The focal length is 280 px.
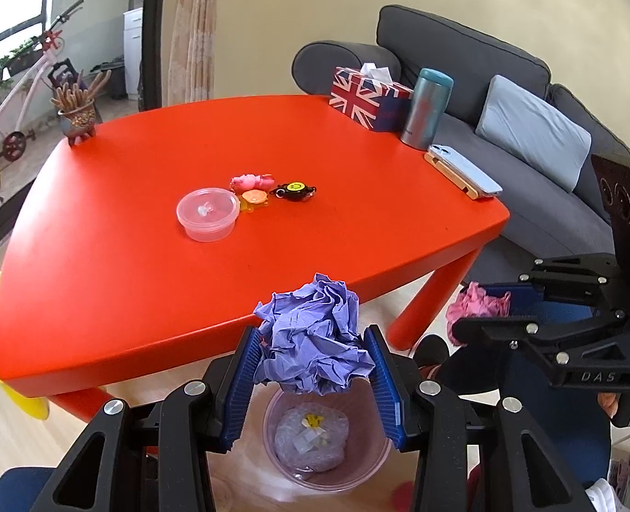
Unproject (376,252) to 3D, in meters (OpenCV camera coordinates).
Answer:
(0.061, -0.004, 0.275)

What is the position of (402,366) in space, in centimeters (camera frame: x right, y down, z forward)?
(3.0, 3.8, 8.9)

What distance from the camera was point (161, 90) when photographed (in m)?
1.212

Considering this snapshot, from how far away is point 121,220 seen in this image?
24.9cm

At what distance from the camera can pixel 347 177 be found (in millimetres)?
366

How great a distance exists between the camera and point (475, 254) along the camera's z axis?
0.469m

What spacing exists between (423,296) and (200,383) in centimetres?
59.9

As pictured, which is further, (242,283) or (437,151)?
(437,151)

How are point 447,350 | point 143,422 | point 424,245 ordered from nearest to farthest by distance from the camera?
point 143,422, point 424,245, point 447,350

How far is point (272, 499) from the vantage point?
425mm

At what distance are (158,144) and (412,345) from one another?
745 millimetres

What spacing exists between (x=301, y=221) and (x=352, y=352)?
203 mm

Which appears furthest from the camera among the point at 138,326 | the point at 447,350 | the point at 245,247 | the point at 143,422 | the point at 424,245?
the point at 447,350

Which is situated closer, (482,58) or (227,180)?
(227,180)

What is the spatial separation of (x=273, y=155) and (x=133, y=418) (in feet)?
1.206

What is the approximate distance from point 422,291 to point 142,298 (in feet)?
1.838

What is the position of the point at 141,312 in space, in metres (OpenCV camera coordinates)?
(-0.135, 0.043, 0.187)

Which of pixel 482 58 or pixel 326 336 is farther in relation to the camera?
pixel 482 58

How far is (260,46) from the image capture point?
1.447m

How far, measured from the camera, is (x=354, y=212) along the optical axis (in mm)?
314

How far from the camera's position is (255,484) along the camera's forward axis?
0.443 metres

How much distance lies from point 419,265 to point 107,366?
1.023 feet

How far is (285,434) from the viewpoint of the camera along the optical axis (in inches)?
19.59
